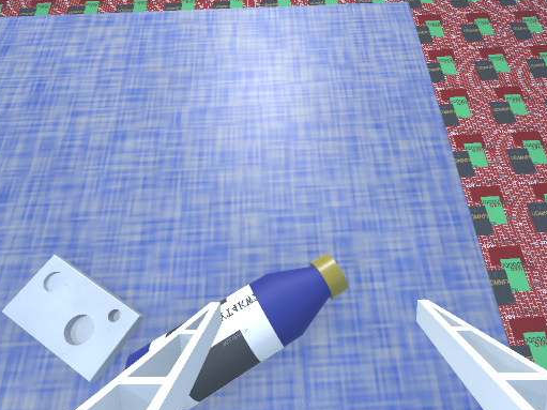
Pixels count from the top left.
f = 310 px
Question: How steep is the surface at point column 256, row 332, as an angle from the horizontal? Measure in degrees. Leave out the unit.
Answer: 21

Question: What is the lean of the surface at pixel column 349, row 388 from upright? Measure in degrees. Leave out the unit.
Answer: 90

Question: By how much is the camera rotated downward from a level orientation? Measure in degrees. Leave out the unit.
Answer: 64

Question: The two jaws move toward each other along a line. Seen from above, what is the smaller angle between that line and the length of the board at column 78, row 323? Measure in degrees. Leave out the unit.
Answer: 32

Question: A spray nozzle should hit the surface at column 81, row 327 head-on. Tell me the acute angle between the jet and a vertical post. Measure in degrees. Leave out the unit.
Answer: 0

